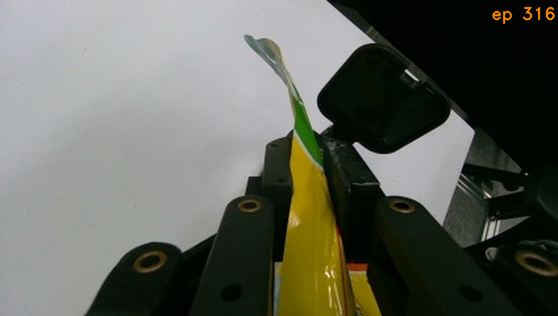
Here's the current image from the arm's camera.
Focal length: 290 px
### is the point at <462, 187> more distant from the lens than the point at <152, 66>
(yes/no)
Yes.

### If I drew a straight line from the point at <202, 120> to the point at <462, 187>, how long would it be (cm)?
143.6

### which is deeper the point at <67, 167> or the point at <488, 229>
point at <488, 229>

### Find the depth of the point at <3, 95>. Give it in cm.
23.3

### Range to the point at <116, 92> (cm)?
26.5

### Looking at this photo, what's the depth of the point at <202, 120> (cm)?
28.6

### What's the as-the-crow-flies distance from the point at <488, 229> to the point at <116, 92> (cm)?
159.2

